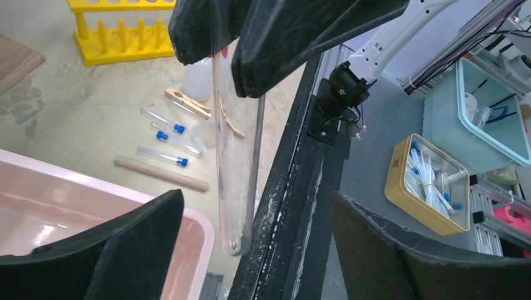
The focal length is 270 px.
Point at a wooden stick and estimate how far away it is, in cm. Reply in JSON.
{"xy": [146, 169], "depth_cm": 43.3}
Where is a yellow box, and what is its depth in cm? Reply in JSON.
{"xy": [445, 226], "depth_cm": 59.1}
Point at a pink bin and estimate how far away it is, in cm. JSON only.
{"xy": [57, 201], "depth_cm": 32.3}
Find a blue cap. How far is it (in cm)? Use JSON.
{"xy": [180, 128], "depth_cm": 49.0}
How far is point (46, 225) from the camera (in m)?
0.35
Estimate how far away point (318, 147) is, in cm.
60.0
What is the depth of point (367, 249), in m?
0.09
